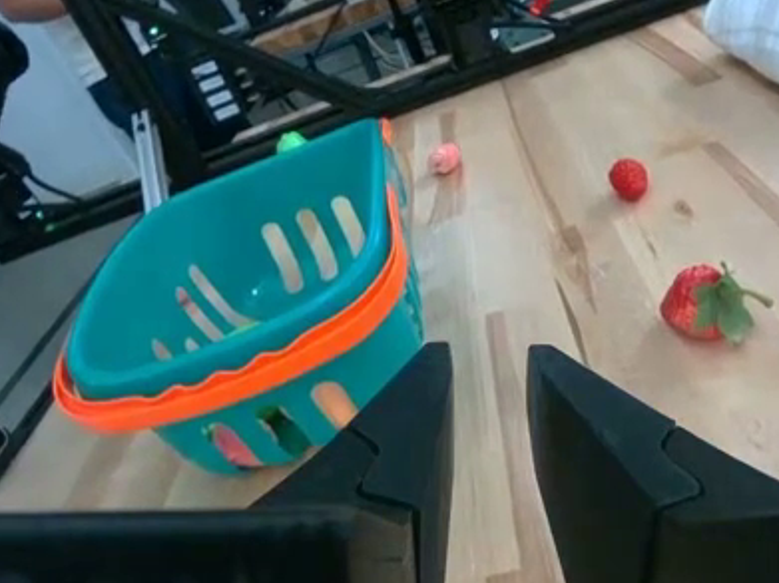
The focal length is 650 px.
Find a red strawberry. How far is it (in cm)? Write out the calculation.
Position in the image: (706, 313)
Endpoints: (676, 278), (746, 332)
Span in the image = sqrt((746 - 676)^2 + (332 - 278)^2) = 88 px
Physical span ≈ 3.7 cm
Depth = focal length * physical span / span in the image = 650 * 3.7 / 88 = 27.3 cm
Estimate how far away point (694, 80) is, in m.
0.533
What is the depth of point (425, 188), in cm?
54.6
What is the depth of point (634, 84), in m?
0.570
